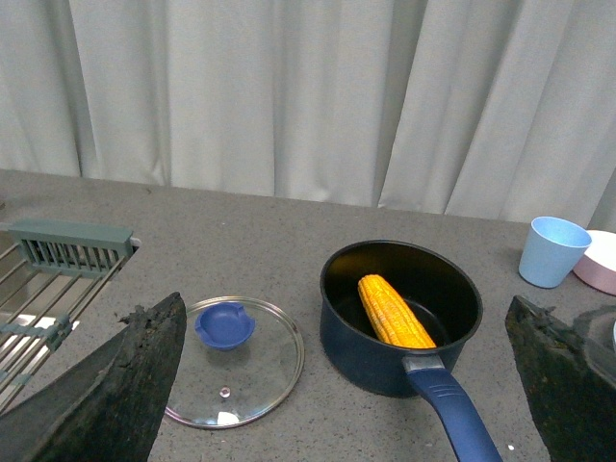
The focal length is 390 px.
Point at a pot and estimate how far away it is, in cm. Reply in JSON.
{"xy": [444, 297], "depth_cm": 45.5}
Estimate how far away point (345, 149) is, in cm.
66.5
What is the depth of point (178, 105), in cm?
66.0
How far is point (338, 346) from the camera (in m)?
0.391
